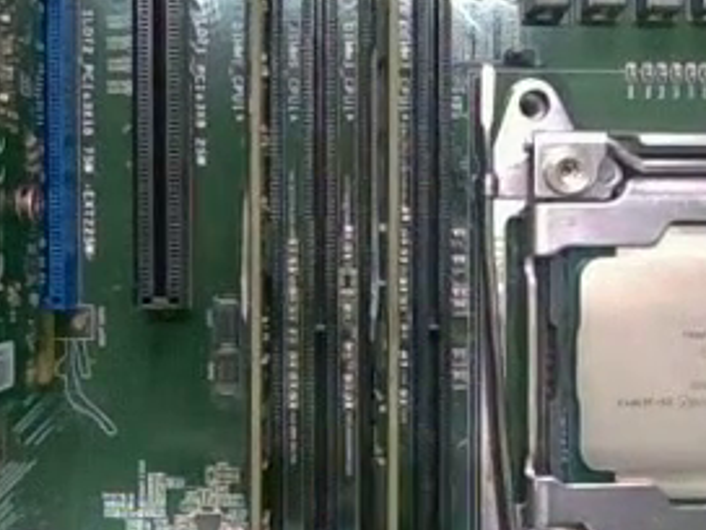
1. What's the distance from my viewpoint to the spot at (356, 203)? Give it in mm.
188 mm
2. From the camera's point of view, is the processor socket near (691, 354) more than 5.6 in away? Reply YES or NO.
YES
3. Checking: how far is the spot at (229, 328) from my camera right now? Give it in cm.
19 cm
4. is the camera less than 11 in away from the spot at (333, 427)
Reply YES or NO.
YES
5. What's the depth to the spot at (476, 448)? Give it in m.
0.19 m
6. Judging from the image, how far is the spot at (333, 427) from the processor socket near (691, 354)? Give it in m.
0.07 m
